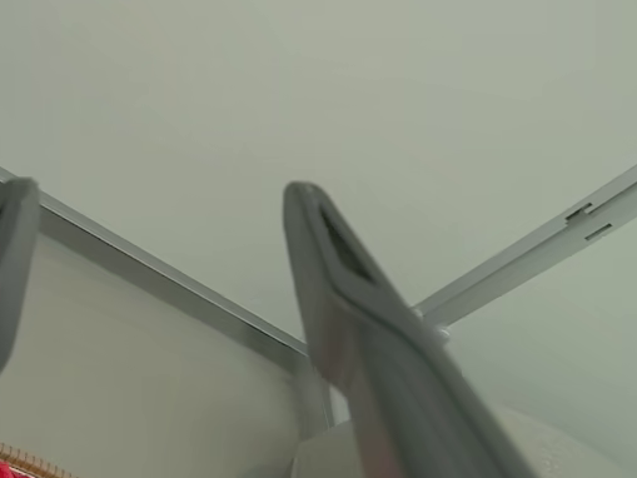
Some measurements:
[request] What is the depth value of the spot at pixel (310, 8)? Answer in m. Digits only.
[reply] 0.605
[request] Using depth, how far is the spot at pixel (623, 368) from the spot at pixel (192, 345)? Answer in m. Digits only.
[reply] 0.698
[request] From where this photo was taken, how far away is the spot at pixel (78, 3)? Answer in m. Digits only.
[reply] 0.544
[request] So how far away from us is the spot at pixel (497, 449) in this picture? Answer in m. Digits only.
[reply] 0.074
